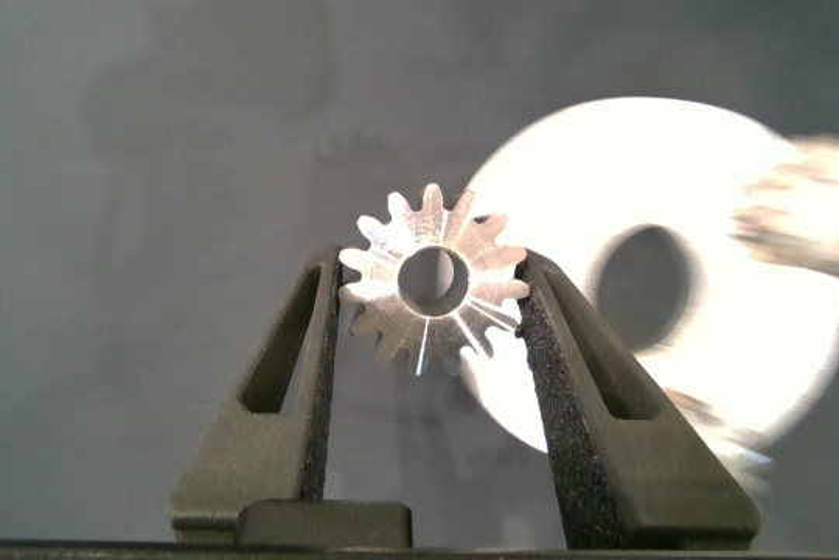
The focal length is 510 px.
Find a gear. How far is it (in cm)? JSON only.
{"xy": [428, 332], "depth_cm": 10.9}
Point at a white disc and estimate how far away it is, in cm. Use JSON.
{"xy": [631, 164], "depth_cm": 17.9}
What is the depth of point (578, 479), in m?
0.081
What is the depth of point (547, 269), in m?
0.108
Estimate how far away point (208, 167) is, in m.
0.186
